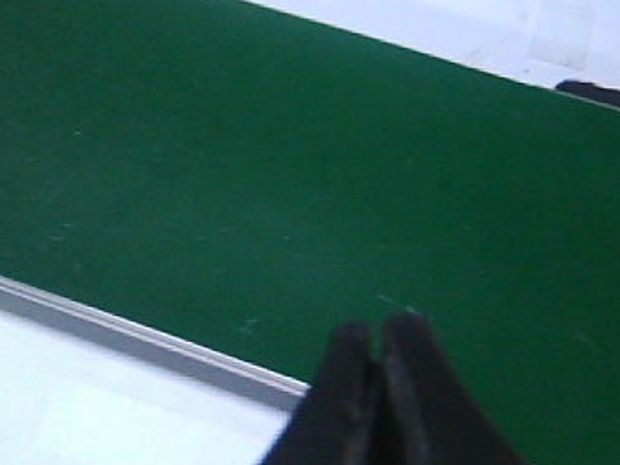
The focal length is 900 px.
- end effector tip to the green conveyor belt at x=227, y=173 distance: 24.6 cm
